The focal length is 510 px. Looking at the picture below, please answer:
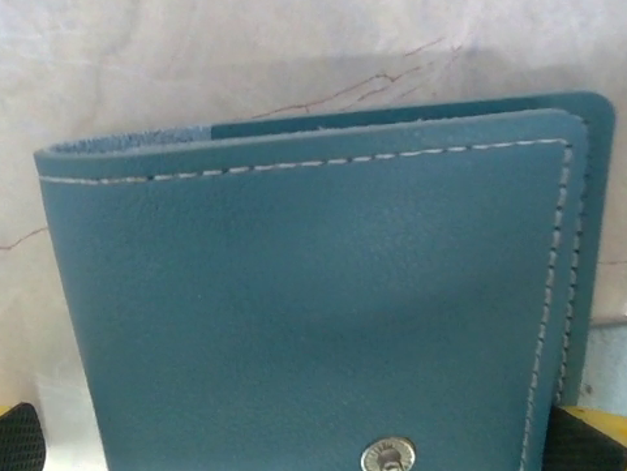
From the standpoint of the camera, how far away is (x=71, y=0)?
0.07 m

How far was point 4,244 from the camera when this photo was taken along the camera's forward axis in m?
0.08

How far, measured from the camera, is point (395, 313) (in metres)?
0.07

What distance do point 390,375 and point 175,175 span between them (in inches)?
1.66

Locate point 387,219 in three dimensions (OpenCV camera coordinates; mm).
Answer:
(10, -2, 68)

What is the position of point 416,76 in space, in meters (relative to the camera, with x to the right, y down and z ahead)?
(0.015, -0.023, 0.077)

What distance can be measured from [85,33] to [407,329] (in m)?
0.06

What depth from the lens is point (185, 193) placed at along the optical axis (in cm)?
6.3

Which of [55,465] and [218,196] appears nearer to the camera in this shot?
[218,196]

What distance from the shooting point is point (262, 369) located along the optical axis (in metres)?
0.07

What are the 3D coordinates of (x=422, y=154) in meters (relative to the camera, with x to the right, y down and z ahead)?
(0.014, -0.010, 0.065)

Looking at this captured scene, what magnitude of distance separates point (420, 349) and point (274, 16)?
52mm

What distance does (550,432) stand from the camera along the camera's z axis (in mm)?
89

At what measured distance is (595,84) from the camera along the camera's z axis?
3.13 inches

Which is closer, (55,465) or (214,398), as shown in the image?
(214,398)

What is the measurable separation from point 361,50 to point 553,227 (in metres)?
0.04

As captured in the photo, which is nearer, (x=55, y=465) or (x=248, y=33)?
(x=248, y=33)

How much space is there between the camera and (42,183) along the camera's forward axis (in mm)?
65

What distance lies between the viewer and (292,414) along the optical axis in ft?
0.25

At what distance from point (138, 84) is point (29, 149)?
0.066 ft

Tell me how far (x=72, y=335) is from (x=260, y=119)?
50 millimetres
